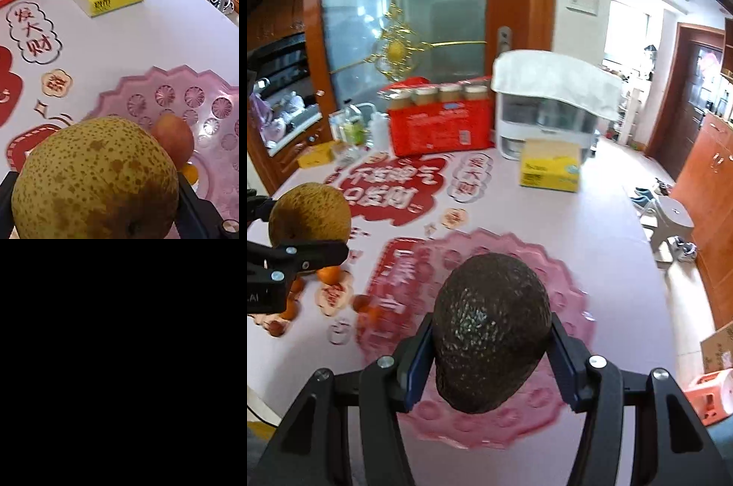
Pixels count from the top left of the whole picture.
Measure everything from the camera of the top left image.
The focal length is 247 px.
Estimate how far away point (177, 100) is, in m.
0.32
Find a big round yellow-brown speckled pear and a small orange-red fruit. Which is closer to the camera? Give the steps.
Big round yellow-brown speckled pear: at (96, 198), depth: about 7.0 cm
Small orange-red fruit: at (175, 136), depth: about 26.4 cm
Depths: 7.0 < 26.4
Closer to the camera: big round yellow-brown speckled pear
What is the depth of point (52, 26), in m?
0.47
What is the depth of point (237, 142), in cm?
29.3
